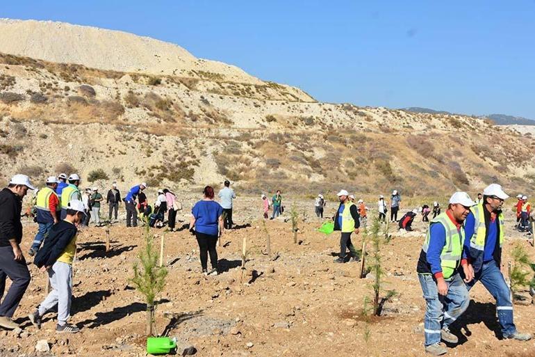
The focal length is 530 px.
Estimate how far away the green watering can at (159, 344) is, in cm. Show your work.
Edges: (146, 345), (177, 345)
Real span ≈ 33.7 cm
Span in pixels = 177 - 146 = 31 px
Distance = focal length * real span / span in pixels = 530 * 33.7 / 31 = 576.2 cm
